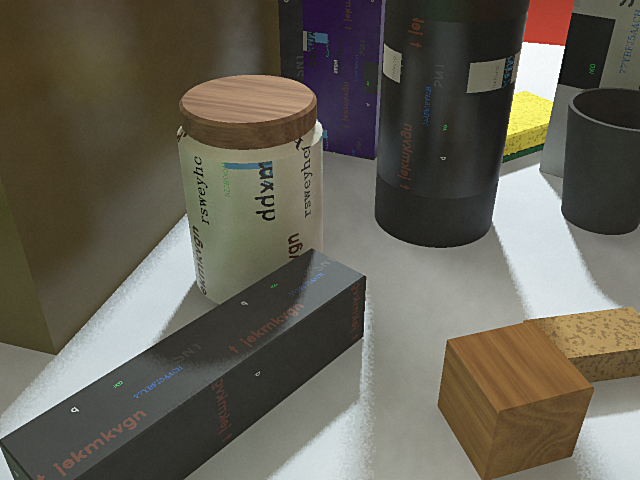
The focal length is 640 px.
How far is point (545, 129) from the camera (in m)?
0.57
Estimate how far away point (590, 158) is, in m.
0.43
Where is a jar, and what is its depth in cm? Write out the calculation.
Location: (250, 178)
Endpoints: (185, 195), (322, 177)
Size in pixels = sqrt((322 - 185)^2 + (195 - 177)^2) = 138 px
Physical size: about 7.8 cm
Depth = focal length * physical size / size in pixels = 640 * 7.8 / 138 = 36.2 cm
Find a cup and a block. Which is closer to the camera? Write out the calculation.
Cup: at (602, 161), depth: about 42.9 cm
Block: at (512, 399), depth: about 27.1 cm
Comparison: 27.1 < 42.9
Closer: block
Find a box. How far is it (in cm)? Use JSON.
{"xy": [598, 341], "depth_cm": 33.8}
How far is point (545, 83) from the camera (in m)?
0.72
